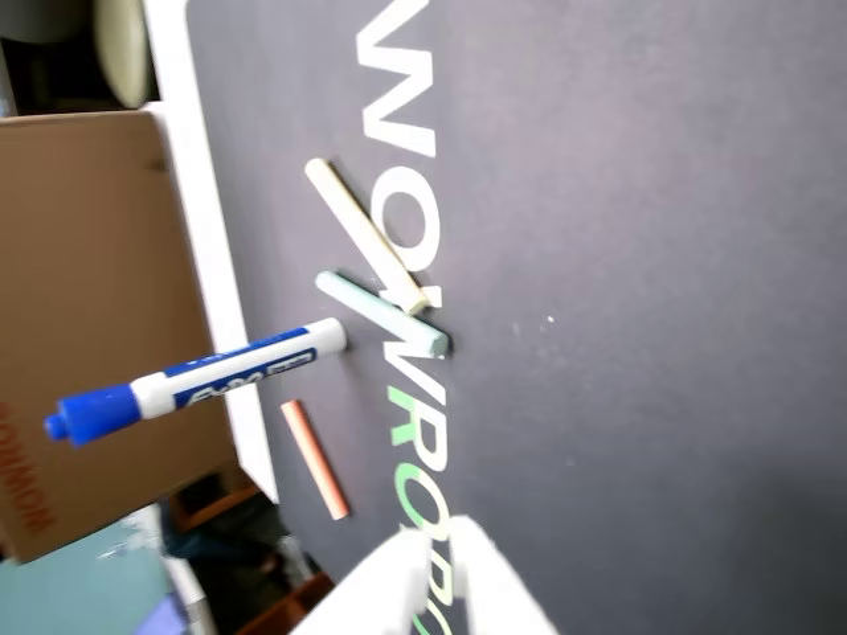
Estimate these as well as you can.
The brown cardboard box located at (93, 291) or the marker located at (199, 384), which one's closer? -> The marker is in front.
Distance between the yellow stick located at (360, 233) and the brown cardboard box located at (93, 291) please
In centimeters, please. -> Straight line: 38.4 cm.
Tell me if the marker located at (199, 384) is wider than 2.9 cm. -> no
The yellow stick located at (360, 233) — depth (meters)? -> About 0.185 m from the camera.
